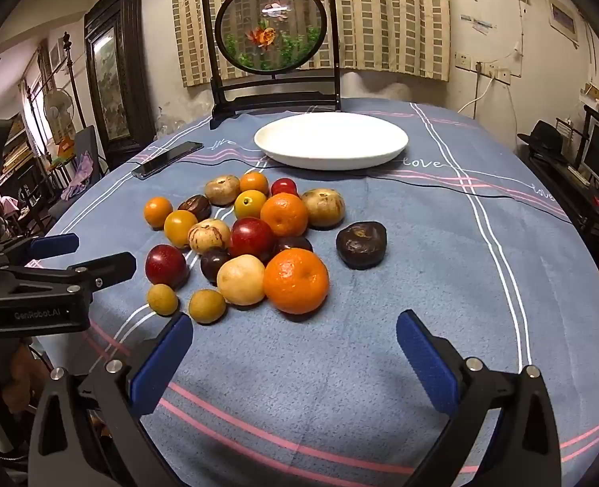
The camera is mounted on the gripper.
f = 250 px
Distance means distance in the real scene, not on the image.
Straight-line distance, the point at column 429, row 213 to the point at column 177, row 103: 169.9 centimeters.
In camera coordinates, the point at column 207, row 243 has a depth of 21.0 centimeters.
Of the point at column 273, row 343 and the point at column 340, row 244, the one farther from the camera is the point at column 340, row 244.
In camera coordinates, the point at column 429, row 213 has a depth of 24.7 centimeters.
